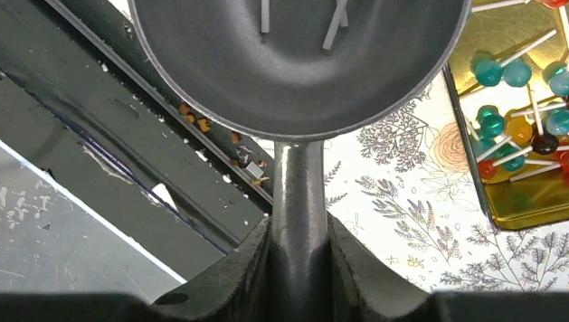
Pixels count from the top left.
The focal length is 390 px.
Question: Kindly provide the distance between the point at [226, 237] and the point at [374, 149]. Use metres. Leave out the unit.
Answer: 0.15

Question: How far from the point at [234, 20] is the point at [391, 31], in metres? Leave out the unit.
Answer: 0.05

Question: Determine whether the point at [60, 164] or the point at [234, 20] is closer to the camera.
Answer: point at [234, 20]

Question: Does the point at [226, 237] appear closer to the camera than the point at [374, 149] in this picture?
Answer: No

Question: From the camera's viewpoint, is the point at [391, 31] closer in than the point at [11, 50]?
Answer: Yes

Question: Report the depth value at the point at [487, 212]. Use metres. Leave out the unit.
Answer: 0.22

